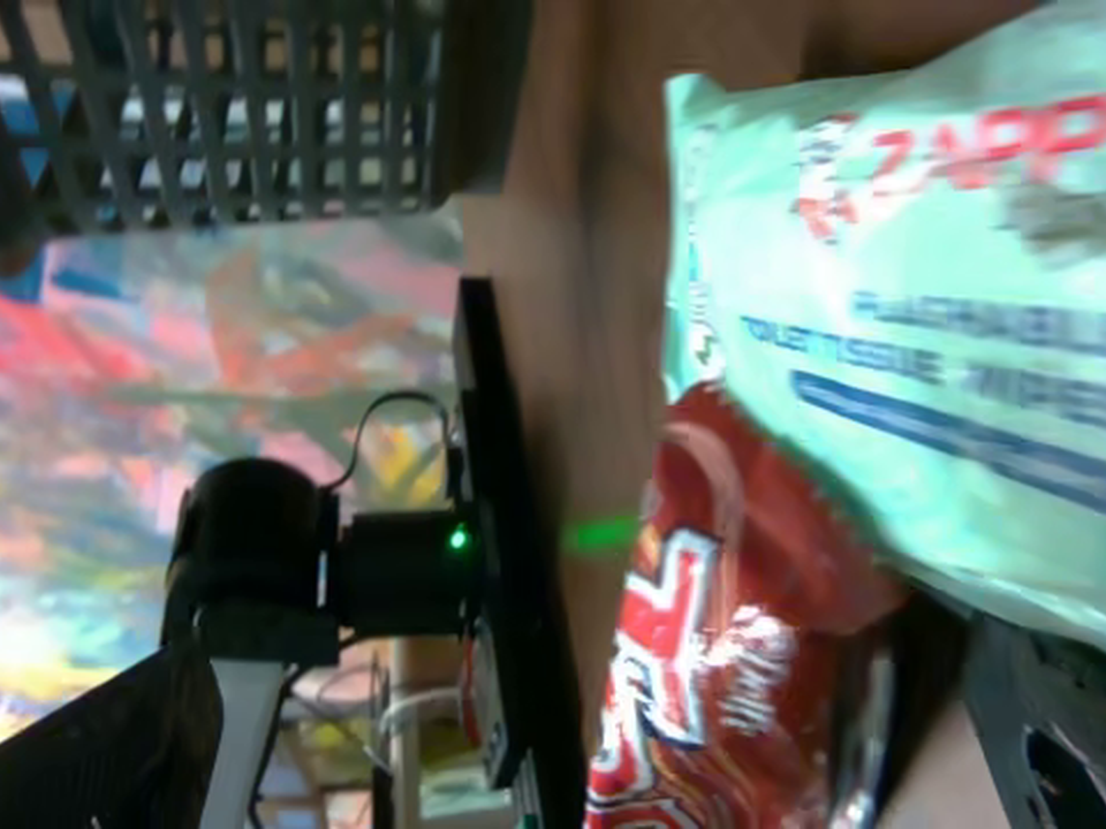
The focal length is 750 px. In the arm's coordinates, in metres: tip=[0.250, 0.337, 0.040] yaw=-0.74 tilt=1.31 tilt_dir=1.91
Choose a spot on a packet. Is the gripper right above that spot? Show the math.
Packet: pixel (989, 302)
Spot straight below the gripper: (815, 663)
Gap right in the image ≈ 0.035 m
Gap up in the image ≈ 0.044 m
Image right, in the arm's axes = (cos(yaw), sin(yaw)) = (cos(-0.74), sin(-0.74)) = (0.738, -0.674)
Image up, in the arm's axes = (-sin(yaw), cos(yaw)) = (0.674, 0.738)
Move = gap right × image right + gap up × image up = 0.035 × (0.738, -0.674) + 0.044 × (0.674, 0.738) = (0.055, 0.009) m
Target = tip + move = (0.250, 0.337) + (0.055, 0.009) = (0.305, 0.346) m
Distance to move = √(0.055² + 0.009²) = 0.056 m
Lined up (within 0.02 m)? 0.056 ≥ 0.02, so no
